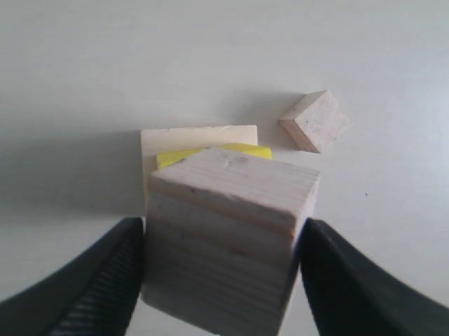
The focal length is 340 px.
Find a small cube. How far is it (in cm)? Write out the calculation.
Location: (316, 122)
Opposite edges: (294, 140), (337, 103)
Size in the image = √((337 - 294)² + (140 - 103)²) = 57 px
True size ≈ 5.1 cm
Distance from the camera = focal length × true size / size in the image = 340 × 5.1 / 57 = 30.4 cm
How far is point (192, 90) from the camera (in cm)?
30.9
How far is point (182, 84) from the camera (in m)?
0.307
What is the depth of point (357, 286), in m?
0.078
